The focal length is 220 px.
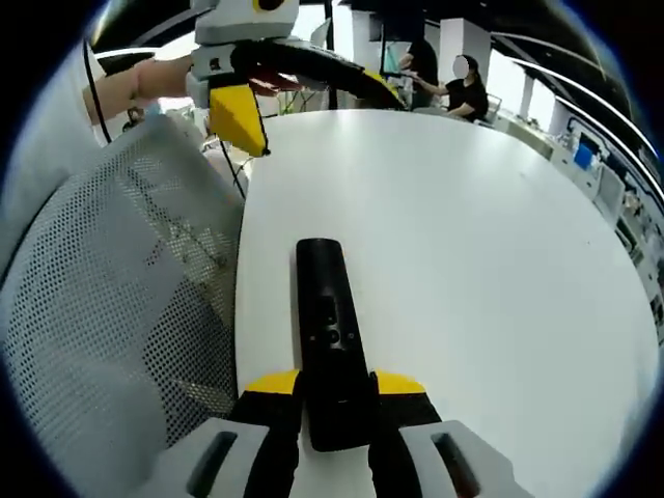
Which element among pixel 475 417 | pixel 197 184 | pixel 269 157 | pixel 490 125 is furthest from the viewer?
pixel 490 125

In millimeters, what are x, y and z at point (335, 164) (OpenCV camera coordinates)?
(4, -154, 312)

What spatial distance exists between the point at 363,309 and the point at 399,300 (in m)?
0.030

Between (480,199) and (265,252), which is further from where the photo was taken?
(480,199)

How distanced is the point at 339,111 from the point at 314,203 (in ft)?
1.740

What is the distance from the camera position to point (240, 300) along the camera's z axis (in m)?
0.170

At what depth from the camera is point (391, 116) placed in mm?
537

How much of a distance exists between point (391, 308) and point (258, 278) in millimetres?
114

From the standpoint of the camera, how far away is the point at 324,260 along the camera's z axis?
0.156 meters

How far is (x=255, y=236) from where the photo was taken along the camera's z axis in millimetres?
217

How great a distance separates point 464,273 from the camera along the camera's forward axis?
0.179m

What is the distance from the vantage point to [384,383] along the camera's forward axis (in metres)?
0.092

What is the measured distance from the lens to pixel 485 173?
0.314m

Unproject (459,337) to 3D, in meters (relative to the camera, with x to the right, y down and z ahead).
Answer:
(0.097, 0.057, 0.142)

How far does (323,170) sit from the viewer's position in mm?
298

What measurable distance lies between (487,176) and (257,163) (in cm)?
41.6

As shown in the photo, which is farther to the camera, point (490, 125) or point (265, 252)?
point (490, 125)

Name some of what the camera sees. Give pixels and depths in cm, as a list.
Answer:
- white table (467,259): 18.9 cm
- black remote control (330,332): 12.6 cm
